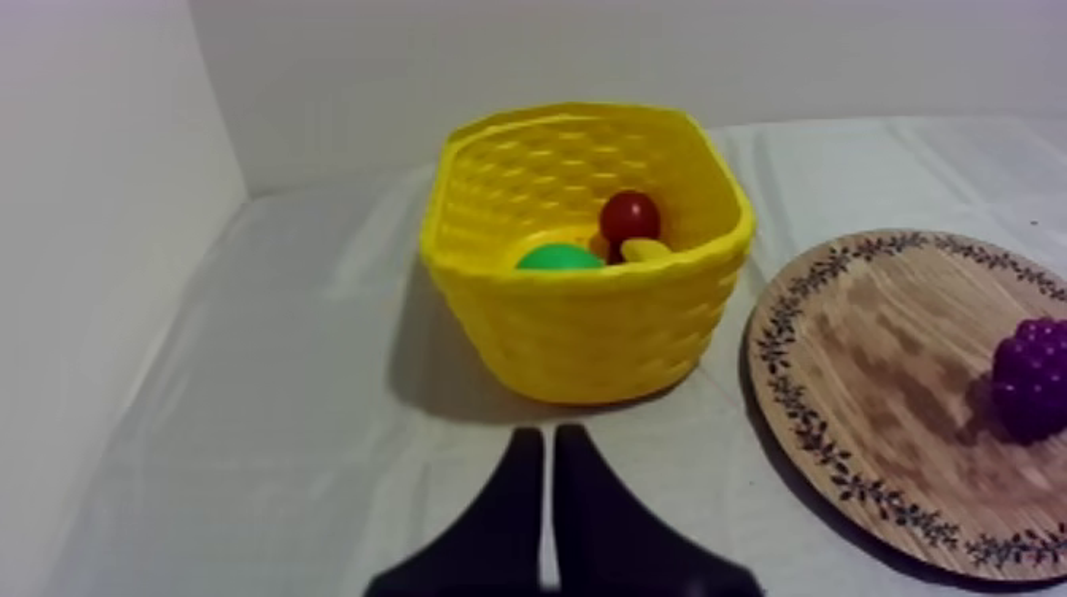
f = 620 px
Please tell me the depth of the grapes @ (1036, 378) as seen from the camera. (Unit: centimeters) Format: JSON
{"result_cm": 26.0}

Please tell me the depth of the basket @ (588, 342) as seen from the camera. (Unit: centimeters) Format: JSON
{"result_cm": 31.7}

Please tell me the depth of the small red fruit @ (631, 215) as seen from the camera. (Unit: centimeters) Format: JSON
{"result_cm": 46.0}

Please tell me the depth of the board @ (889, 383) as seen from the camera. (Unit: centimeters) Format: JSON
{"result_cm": 32.5}

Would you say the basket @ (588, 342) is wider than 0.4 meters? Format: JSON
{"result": false}

